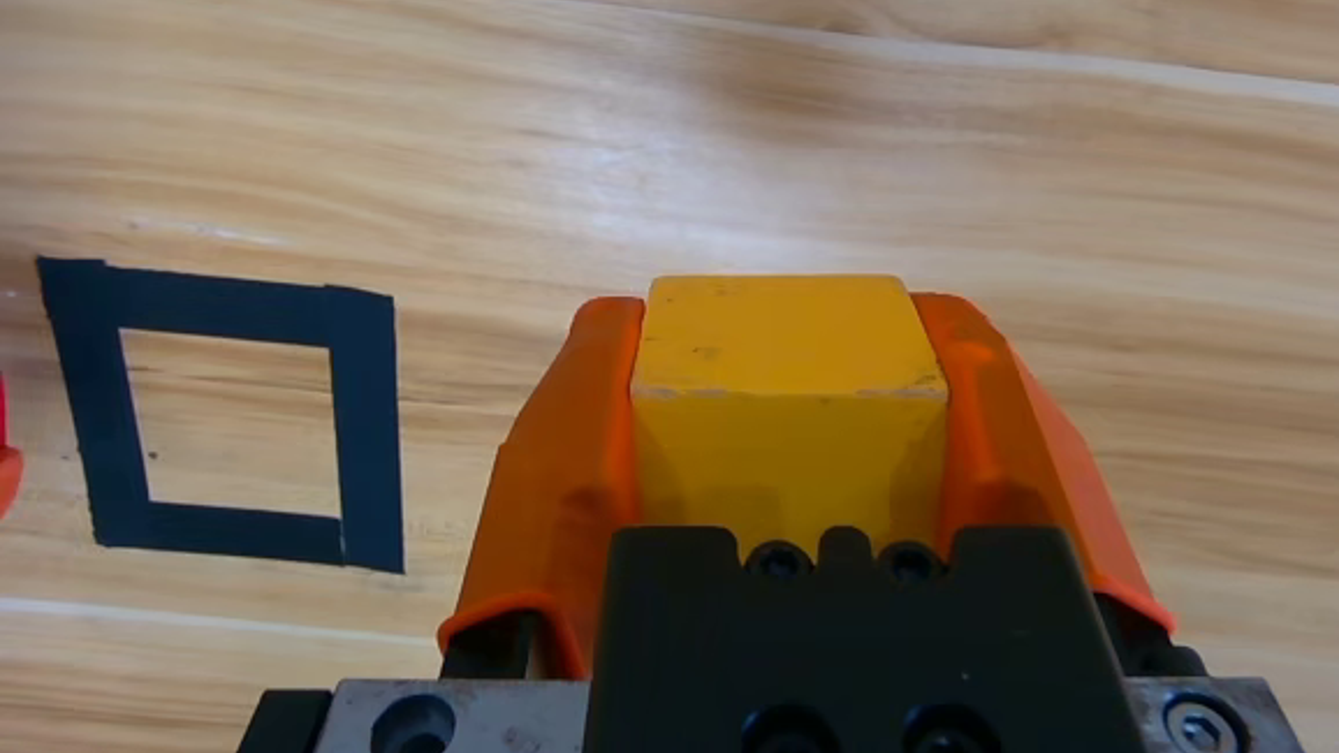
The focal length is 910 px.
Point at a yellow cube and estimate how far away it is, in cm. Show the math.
Pixel: (791, 392)
Edges: (635, 415), (944, 415)
Size in pixels = 944 − 635 = 309 px
Real size ≈ 3.8 cm
Depth = focal length × real size / size in pixels = 910 × 3.8 / 309 = 11.2 cm
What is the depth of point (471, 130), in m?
0.240
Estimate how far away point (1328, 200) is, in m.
0.244
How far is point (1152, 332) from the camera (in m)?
0.261
